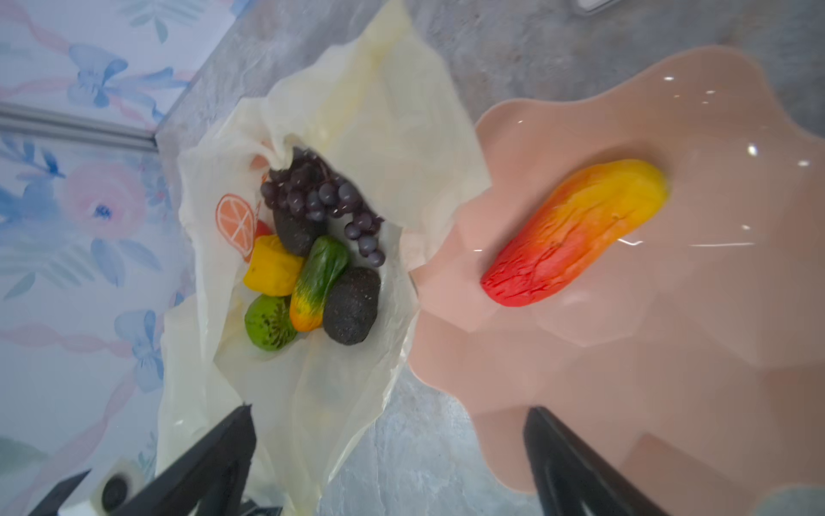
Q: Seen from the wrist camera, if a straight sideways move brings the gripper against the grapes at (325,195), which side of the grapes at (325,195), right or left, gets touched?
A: right
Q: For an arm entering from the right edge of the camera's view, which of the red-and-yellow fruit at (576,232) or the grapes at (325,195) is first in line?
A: the red-and-yellow fruit
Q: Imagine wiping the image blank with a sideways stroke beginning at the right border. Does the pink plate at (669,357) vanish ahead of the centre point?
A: yes
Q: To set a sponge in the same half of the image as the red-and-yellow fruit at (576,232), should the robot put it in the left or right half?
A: right
